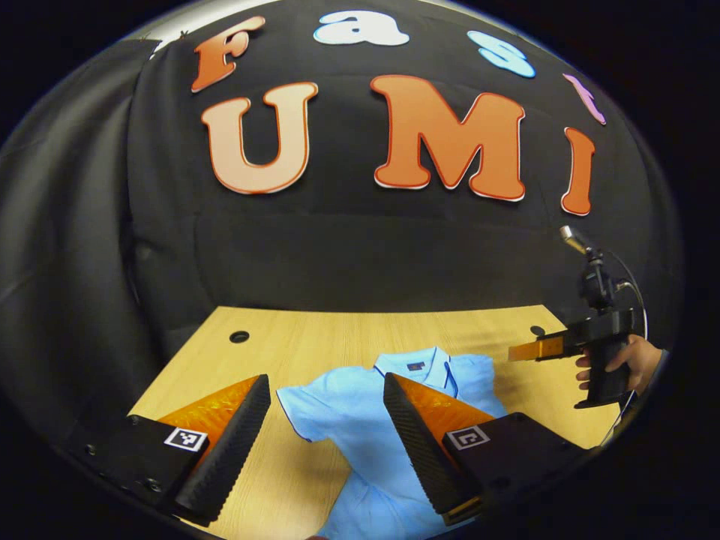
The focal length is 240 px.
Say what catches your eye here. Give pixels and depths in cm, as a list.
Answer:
- spread sleeve (310, 408): 35.6 cm

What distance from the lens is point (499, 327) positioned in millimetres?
603

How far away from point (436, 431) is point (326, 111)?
597 mm

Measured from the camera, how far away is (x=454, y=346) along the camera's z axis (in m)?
0.54

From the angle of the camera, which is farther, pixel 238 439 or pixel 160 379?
pixel 160 379

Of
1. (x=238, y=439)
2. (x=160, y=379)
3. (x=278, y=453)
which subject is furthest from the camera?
(x=160, y=379)

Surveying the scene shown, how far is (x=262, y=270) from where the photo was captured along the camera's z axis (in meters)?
0.62

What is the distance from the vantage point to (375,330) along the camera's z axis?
612 mm

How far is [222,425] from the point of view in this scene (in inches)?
2.82

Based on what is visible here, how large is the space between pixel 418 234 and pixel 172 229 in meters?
0.70

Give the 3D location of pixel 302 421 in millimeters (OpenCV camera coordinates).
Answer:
(-87, 297, 327)

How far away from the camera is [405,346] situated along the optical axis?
0.55 m

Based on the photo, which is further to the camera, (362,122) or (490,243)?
(490,243)

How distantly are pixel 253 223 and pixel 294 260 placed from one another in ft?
0.51

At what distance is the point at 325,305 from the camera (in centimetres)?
67.7

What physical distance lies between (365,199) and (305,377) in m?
0.46

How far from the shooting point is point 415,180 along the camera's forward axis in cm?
49.1

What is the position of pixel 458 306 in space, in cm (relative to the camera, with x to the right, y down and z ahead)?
(30.1, 12.1, 67.6)
